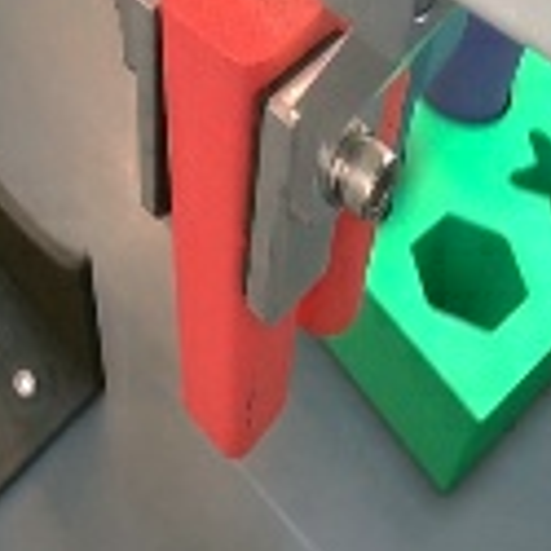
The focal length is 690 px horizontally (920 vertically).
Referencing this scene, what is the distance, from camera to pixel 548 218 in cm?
35.3

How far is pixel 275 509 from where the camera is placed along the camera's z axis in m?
0.314

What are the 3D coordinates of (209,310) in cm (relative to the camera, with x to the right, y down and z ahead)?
(-1.5, 0.6, 16.0)

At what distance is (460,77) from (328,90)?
0.268 metres

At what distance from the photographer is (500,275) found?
350mm

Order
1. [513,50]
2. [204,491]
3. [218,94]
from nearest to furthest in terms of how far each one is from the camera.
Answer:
[218,94]
[204,491]
[513,50]

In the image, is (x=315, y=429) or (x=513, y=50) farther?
(x=513, y=50)

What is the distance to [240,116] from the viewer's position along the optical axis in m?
0.123

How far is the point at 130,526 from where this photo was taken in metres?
0.300

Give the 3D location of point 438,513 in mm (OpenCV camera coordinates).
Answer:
(75, 83, 323)

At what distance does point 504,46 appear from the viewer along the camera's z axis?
0.357m

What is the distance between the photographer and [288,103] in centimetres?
11.7

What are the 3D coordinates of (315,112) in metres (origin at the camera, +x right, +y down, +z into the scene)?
(0.006, -0.020, 0.118)

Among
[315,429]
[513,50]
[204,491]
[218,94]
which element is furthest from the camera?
[513,50]

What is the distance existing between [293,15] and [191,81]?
2.0cm

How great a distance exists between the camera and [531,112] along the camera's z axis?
39.2 cm

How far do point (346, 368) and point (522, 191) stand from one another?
0.353 feet

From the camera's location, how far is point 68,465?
1.023 feet

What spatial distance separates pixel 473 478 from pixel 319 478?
0.073 m

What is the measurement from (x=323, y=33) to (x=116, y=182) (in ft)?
0.971

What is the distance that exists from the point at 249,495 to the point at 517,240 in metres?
0.155

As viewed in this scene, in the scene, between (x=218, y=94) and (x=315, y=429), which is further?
(x=315, y=429)

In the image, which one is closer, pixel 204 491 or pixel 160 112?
pixel 160 112
